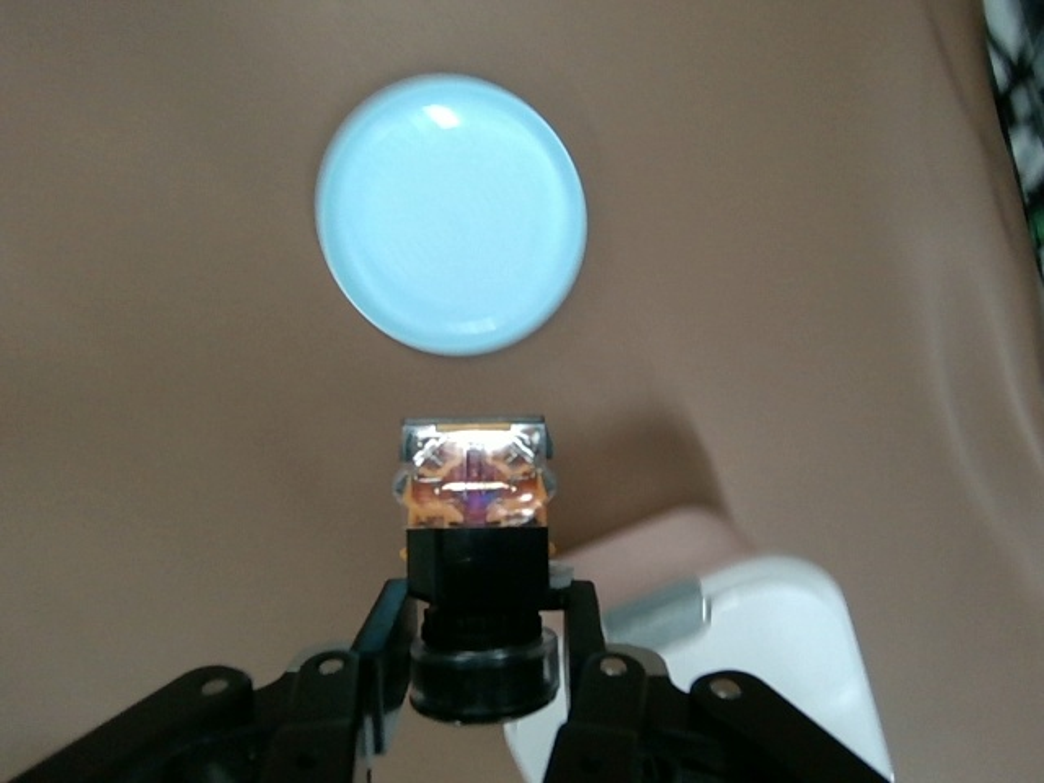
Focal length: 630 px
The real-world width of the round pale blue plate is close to 18.6 cm.
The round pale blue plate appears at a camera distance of 45.4 cm.
